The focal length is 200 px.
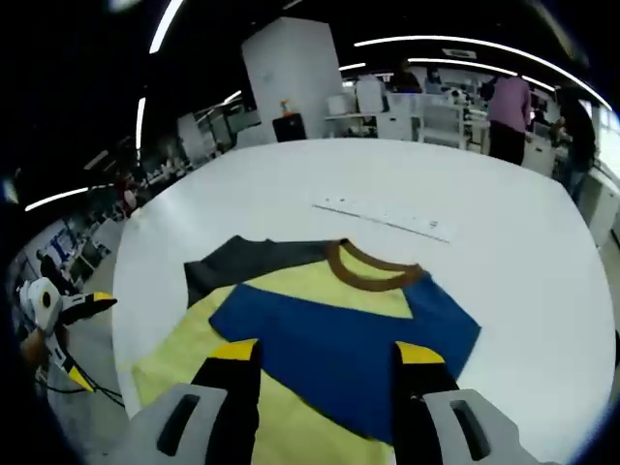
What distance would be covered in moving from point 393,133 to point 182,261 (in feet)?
7.270

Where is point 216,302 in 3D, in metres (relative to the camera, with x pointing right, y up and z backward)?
(-0.158, -0.079, -0.272)

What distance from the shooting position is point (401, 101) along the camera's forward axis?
163.2cm

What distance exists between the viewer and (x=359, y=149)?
72.4cm

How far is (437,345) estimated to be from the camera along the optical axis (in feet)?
0.569

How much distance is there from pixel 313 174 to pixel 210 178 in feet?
2.311

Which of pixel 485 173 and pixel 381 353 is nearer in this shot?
pixel 381 353

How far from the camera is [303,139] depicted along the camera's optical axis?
246.3cm

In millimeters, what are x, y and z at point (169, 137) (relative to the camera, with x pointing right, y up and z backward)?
(-3716, 2743, -3387)

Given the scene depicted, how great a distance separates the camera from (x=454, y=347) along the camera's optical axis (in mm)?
165

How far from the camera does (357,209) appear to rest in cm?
39.8

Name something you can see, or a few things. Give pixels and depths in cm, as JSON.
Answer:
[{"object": "blue sleeve", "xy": [339, 328], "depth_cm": 21.7}, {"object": "brown collar", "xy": [373, 276], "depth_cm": 26.4}]

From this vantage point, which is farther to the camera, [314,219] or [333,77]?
[333,77]

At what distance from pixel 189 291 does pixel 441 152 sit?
84.7 centimetres

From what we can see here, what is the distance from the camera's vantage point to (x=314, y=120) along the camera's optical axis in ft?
7.980

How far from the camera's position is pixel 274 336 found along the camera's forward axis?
221 millimetres

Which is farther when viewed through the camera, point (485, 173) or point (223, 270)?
point (485, 173)

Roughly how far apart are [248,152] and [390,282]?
1.382 meters
